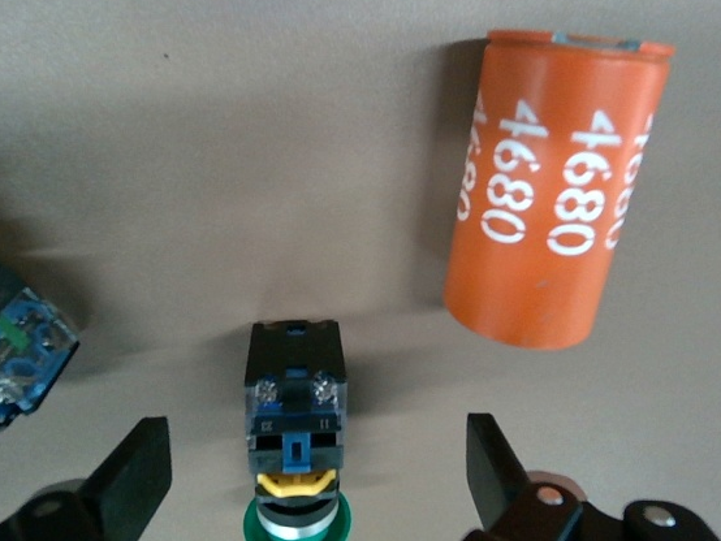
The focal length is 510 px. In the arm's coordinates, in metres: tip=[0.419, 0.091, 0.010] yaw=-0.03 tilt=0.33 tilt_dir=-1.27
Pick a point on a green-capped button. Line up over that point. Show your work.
Green-capped button: pixel (297, 407)
Spot straight below the gripper: (321, 426)
Gap right in the picture ≈ -0.008 m
Gap up in the picture ≈ 0.019 m
Picture right, in the arm's axes = (cos(yaw), sin(yaw)) = (cos(-0.03), sin(-0.03)) = (1.000, -0.030)
Picture up, in the arm's axes = (-sin(yaw), cos(yaw)) = (0.030, 1.000)
Move = gap right × picture right + gap up × picture up = -0.008 × (1.000, -0.030) + 0.019 × (0.030, 1.000) = (-0.007, 0.019) m
Goal = tip + move = (0.419, 0.091) + (-0.007, 0.019) = (0.412, 0.110) m
Distance to move = √((-0.007)² + 0.019²) = 0.02025 m
Already lined up (within 0.02 m)? 0.02025 ≥ 0.02, so no
